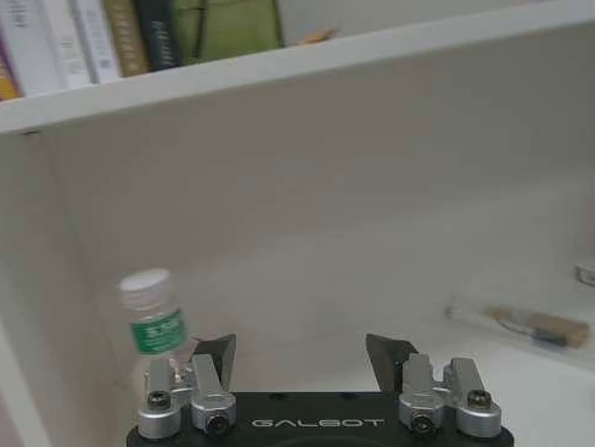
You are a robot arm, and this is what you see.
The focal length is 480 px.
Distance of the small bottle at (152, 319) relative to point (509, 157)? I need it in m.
0.509 m.
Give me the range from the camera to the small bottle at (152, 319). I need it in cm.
35.5 cm.
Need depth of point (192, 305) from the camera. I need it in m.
0.587 m.
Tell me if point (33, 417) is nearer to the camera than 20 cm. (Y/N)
N.
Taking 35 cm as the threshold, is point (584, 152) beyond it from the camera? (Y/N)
Y.
